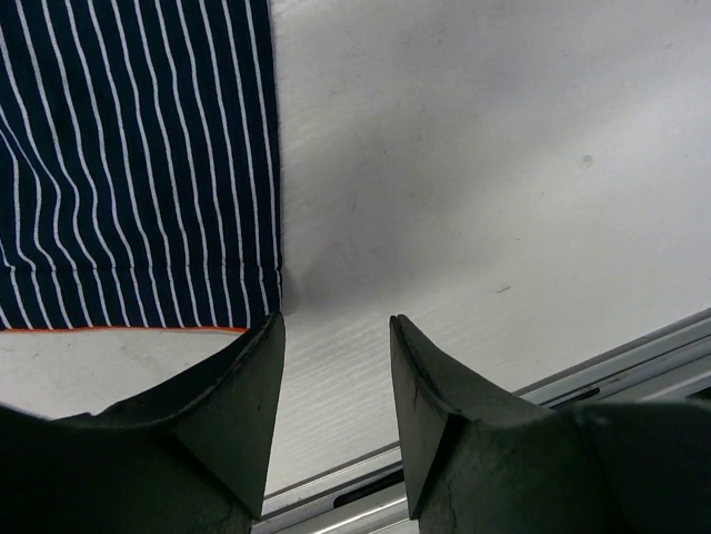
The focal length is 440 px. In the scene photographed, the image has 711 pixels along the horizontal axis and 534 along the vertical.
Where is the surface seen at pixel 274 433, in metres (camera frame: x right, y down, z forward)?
(-0.037, 0.076, 0.204)

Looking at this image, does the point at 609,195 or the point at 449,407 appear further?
the point at 609,195

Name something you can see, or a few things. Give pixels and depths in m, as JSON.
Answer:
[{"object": "underwear", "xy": [132, 167], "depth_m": 0.146}]

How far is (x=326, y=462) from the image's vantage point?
0.22 m

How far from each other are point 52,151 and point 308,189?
0.09 m

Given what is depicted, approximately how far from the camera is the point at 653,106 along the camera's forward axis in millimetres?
153

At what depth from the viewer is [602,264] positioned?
0.590ft

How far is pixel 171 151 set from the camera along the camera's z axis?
14.5cm

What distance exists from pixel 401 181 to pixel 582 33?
75 mm

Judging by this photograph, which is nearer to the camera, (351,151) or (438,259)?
(351,151)

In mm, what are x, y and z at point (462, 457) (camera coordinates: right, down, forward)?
(13, 22, 52)

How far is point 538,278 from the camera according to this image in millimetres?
180

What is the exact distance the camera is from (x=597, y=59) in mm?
145

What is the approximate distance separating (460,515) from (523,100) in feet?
0.44

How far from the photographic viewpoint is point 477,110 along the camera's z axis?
149mm

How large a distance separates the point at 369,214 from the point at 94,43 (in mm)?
101

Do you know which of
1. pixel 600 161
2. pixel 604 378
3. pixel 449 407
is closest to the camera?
pixel 449 407

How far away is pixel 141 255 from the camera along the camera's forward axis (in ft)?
0.53
